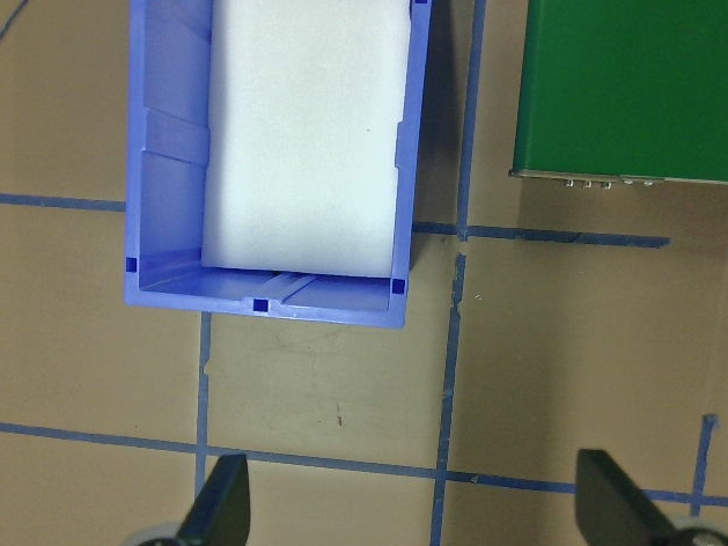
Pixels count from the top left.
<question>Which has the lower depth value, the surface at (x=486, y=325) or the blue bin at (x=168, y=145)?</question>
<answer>blue bin at (x=168, y=145)</answer>
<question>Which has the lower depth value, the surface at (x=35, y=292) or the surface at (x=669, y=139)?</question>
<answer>surface at (x=669, y=139)</answer>
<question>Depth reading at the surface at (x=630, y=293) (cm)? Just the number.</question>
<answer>48.5</answer>
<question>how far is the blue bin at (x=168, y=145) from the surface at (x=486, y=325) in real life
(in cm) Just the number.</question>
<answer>31.6</answer>
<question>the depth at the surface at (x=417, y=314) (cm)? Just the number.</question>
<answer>50.8</answer>
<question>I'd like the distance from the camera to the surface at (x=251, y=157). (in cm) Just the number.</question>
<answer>47.3</answer>
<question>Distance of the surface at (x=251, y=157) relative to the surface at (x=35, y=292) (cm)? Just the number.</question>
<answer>27.5</answer>
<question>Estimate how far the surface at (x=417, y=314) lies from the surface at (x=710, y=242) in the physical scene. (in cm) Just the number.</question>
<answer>26.7</answer>
